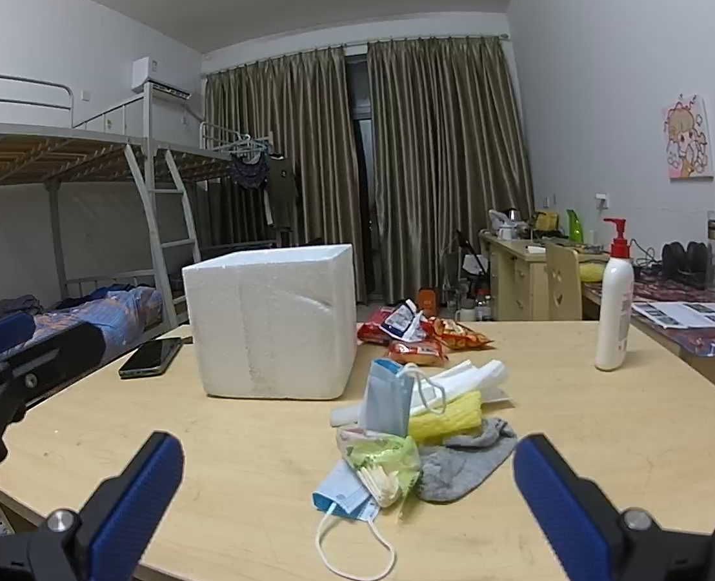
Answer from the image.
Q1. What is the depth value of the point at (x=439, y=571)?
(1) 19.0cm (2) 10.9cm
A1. 1

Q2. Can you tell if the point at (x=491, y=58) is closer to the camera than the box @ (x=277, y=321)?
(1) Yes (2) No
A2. 2

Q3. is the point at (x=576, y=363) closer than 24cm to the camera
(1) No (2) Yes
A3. 1

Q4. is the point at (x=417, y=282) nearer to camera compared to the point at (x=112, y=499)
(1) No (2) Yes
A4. 1

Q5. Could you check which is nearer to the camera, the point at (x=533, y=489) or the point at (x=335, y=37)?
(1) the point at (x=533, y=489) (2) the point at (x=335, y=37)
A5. 1

